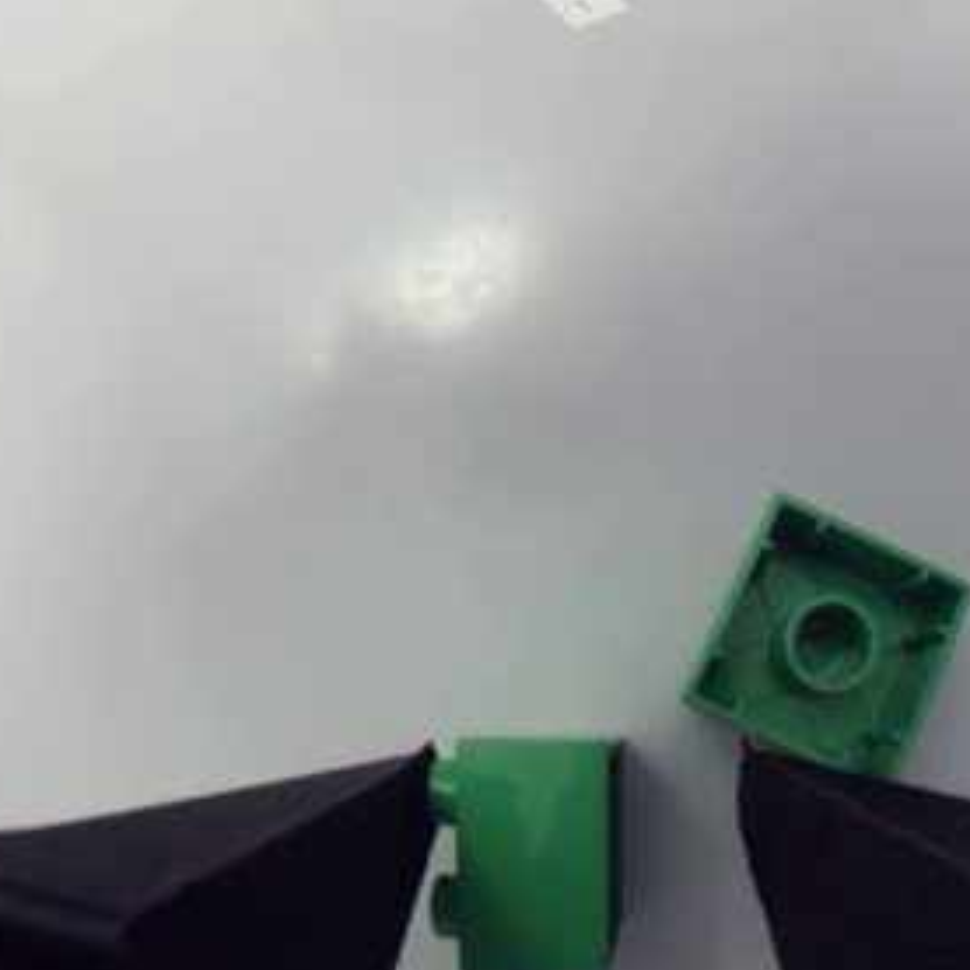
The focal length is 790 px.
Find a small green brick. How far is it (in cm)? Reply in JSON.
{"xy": [537, 859], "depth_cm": 9.6}
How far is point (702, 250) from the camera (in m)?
0.141
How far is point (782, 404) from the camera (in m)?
0.133
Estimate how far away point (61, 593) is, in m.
0.142
